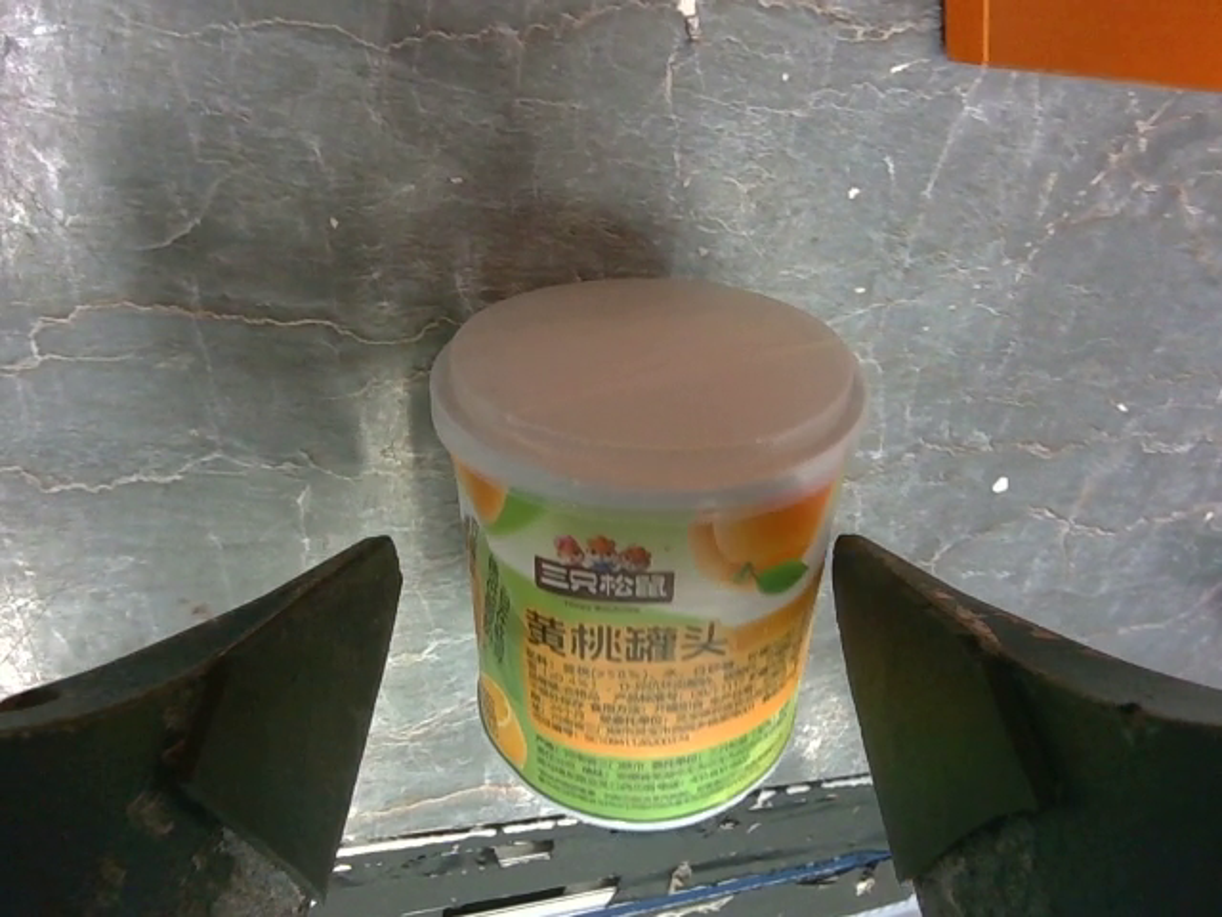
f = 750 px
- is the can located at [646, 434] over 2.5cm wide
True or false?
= True
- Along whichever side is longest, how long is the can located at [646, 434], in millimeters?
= 108
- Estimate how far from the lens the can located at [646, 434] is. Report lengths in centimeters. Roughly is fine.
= 11
